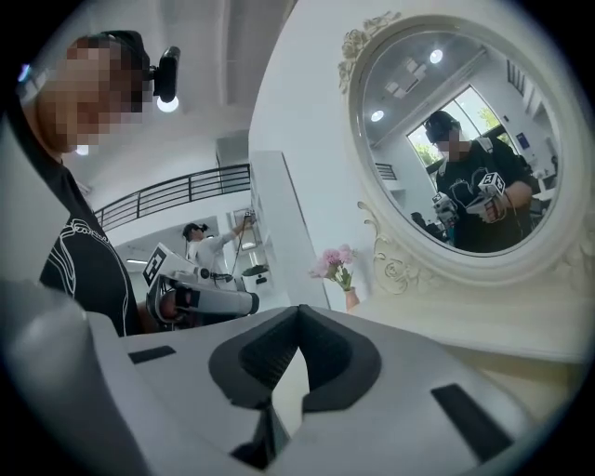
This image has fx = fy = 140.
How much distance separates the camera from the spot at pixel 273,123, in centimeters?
roughly 107.3 centimeters
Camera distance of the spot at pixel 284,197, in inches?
roughly 38.1 inches
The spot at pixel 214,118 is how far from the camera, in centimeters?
roughly 301.1 centimeters
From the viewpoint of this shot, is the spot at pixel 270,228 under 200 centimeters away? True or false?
true
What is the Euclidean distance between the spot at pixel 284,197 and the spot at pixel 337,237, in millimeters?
roughly 510 millimeters
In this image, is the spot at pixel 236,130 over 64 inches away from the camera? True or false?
true
